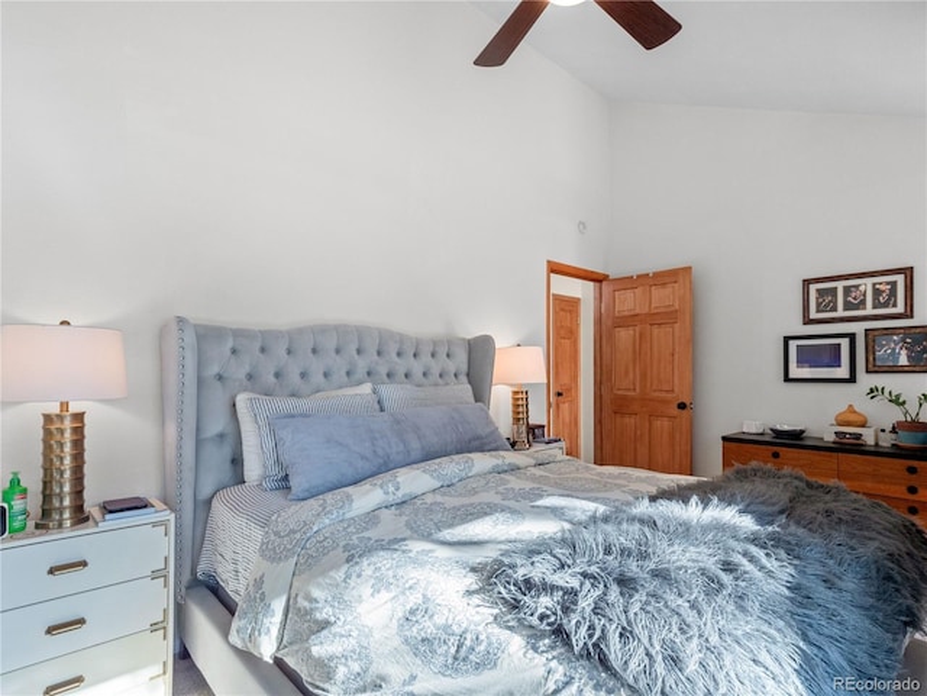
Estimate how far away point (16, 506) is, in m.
1.690
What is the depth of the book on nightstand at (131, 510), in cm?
186.3
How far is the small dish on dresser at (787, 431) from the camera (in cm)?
353.7
